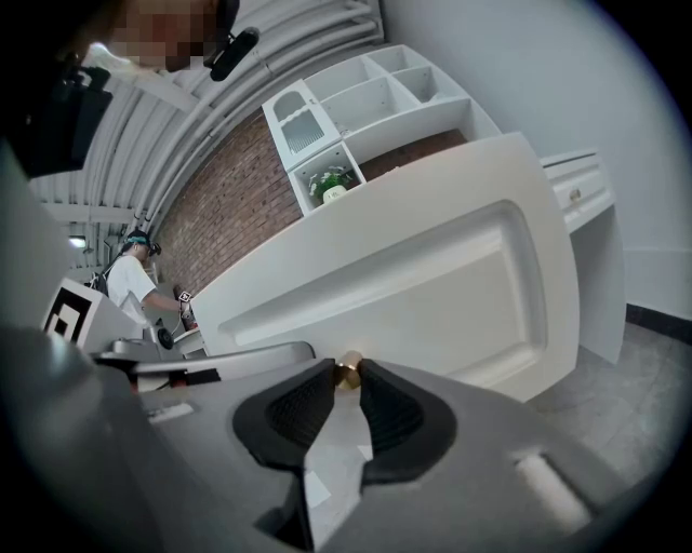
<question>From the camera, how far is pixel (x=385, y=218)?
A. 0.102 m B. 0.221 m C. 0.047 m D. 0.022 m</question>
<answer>A</answer>
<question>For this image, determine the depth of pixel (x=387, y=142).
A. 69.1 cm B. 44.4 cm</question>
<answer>A</answer>
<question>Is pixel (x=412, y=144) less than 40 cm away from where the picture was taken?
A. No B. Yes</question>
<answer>A</answer>
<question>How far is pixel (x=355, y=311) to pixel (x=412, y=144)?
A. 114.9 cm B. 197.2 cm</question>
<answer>A</answer>
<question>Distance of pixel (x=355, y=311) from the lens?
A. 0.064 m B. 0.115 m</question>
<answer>B</answer>
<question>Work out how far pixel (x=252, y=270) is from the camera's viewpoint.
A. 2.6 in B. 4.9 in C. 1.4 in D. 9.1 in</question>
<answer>B</answer>
